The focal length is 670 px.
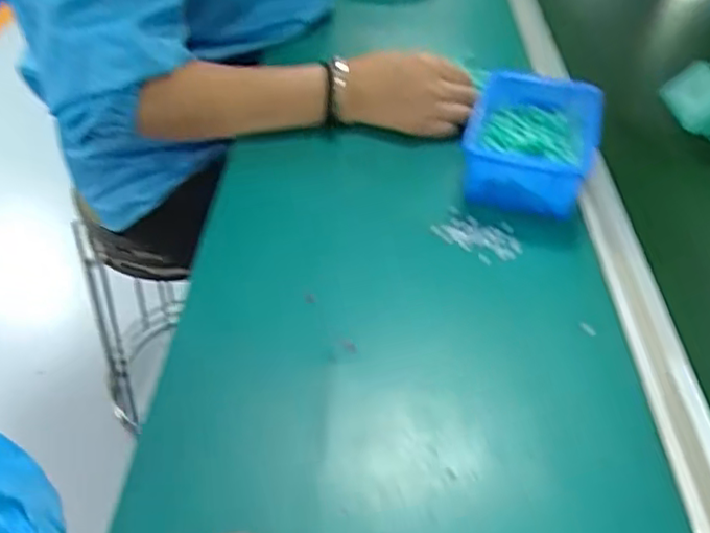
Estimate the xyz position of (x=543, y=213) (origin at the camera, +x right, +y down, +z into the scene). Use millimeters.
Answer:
(151, -42, 539)

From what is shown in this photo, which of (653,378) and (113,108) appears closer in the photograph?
(653,378)

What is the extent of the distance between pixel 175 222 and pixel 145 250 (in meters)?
0.09

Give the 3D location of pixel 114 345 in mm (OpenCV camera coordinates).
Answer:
(-426, 139, 1166)

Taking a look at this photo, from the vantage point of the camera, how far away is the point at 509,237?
519mm

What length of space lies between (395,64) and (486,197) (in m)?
0.16

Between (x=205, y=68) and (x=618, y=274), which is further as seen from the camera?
(x=205, y=68)

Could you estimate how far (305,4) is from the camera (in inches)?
29.92

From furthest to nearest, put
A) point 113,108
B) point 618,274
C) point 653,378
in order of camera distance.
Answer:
point 113,108 > point 618,274 > point 653,378

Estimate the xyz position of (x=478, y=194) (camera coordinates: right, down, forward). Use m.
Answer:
(0.099, -0.057, 0.538)

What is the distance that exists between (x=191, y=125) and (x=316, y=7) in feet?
0.91

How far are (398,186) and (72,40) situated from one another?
304 mm

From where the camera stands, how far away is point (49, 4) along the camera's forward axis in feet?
1.83

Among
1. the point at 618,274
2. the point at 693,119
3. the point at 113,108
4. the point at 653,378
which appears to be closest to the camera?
the point at 653,378

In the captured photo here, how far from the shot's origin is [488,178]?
52.8 cm

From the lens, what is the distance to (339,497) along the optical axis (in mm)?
547

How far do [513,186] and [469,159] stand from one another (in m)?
0.04

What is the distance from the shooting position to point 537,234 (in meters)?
0.52

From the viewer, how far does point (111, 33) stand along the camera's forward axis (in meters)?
0.52

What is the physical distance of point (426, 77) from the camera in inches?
24.01

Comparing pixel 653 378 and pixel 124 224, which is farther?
pixel 124 224

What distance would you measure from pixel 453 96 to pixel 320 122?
13.0 centimetres

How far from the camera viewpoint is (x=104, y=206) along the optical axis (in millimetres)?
827
